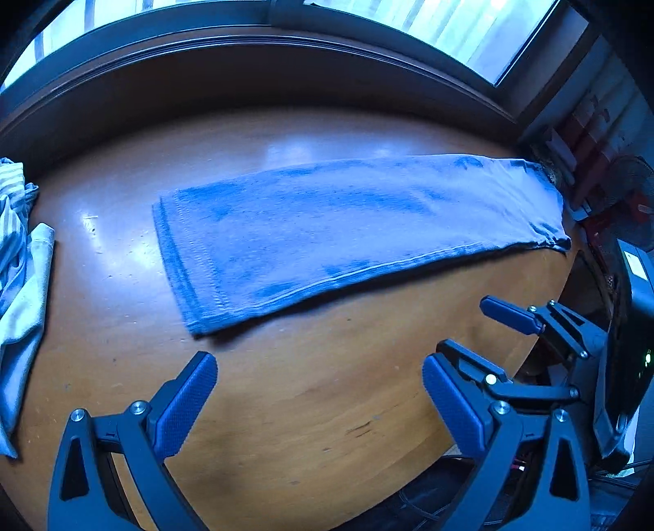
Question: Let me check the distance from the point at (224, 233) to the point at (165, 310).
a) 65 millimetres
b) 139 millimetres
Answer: a

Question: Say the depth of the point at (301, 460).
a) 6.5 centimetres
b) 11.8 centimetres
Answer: b

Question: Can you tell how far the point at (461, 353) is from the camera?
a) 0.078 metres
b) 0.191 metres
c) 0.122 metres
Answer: c

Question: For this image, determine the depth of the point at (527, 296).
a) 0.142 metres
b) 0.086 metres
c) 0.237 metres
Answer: c

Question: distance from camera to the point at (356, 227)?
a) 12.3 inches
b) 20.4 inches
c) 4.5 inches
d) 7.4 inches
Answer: d

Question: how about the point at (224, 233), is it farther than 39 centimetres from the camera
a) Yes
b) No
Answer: b

